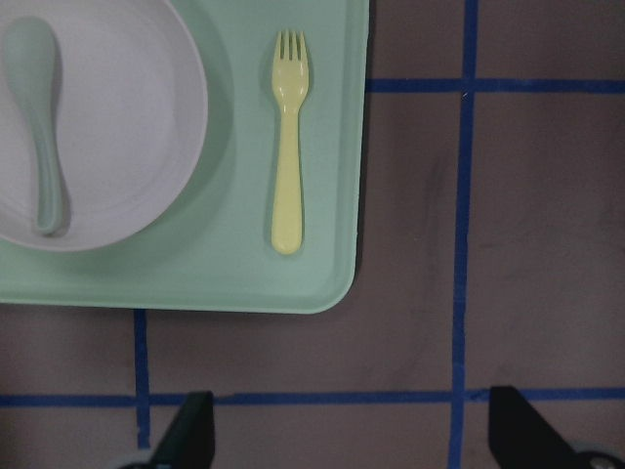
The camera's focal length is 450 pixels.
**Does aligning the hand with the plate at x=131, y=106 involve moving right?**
No.

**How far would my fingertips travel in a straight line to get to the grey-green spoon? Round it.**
32 cm in a straight line.

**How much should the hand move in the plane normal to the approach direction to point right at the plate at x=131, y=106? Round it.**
It's 15 cm left and 13 cm up in the gripper's frame.

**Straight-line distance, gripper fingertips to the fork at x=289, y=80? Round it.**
Around 23 cm, I'd say.

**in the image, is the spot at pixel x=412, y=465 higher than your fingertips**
No.

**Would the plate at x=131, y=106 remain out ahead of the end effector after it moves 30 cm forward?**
No.

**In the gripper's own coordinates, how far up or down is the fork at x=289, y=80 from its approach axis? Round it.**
In the tool frame, the vertical correction needed to align with the fork at x=289, y=80 is 15 cm up.

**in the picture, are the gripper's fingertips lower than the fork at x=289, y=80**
Yes.

